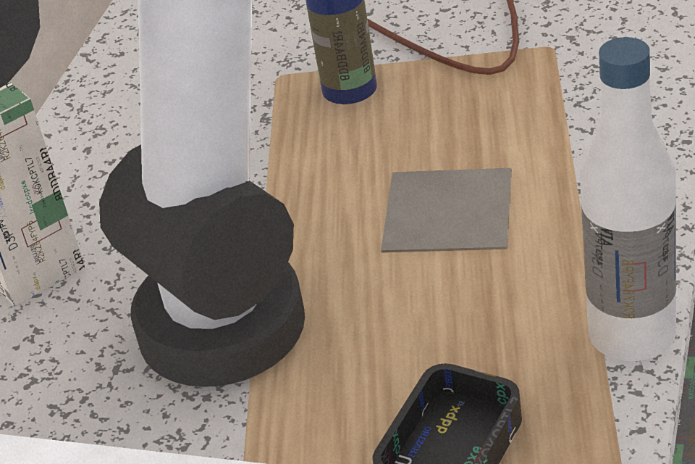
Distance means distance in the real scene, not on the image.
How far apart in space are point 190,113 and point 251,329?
172 mm

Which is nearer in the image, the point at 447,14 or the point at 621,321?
the point at 621,321

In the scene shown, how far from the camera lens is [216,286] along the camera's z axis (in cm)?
104.3

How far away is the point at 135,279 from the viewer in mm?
1197

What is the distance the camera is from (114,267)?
121.2cm

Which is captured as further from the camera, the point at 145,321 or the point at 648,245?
the point at 145,321

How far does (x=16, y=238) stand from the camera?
116.3 centimetres

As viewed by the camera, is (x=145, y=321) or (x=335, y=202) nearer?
(x=145, y=321)

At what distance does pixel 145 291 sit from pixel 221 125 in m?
0.18

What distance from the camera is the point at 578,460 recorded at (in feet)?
3.28

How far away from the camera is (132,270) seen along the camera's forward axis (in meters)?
1.21

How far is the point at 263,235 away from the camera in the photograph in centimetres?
105.1

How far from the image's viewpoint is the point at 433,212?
1206mm

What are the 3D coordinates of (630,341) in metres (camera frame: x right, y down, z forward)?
(0.189, 0.073, 1.049)

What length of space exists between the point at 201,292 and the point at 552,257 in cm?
27.3

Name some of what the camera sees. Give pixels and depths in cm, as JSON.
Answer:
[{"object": "bottle", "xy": [628, 214], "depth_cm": 97.8}]

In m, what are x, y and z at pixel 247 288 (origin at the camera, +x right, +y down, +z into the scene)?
(-0.067, 0.038, 1.063)

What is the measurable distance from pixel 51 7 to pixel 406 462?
2.897ft
